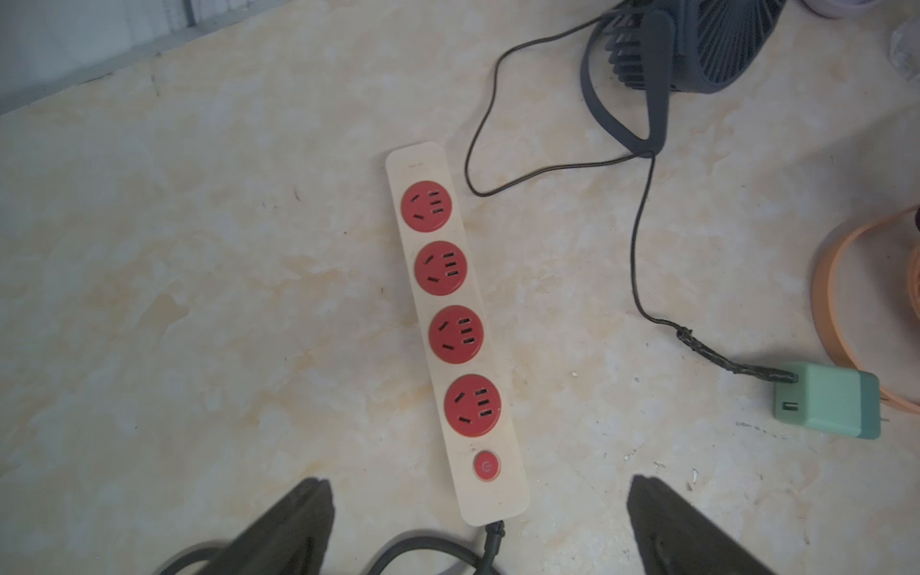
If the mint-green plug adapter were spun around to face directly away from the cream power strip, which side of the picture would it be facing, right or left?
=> right
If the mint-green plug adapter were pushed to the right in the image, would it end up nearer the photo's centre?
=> no
